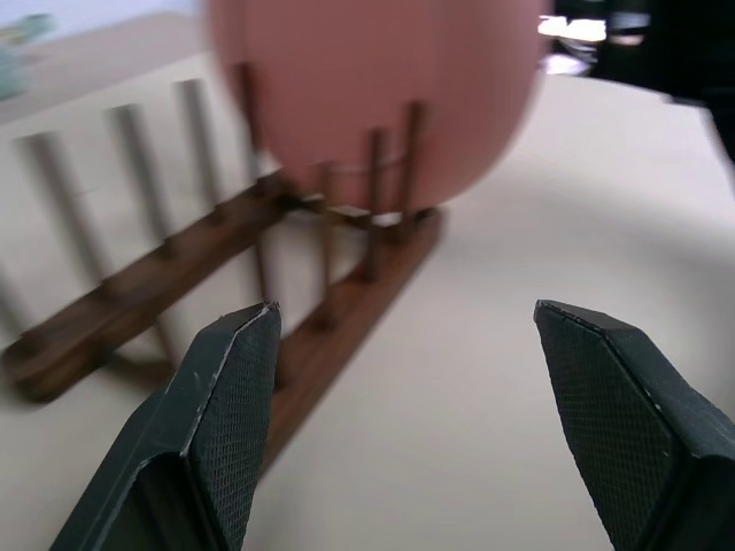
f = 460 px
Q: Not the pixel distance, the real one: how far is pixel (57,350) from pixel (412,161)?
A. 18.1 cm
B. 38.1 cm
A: A
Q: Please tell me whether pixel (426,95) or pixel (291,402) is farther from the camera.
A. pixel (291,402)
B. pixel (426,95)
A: B
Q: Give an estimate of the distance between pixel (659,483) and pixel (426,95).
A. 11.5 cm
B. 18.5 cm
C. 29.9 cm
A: B
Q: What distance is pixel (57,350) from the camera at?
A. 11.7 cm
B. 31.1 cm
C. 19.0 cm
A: C
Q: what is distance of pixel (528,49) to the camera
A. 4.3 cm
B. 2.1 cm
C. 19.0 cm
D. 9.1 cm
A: C
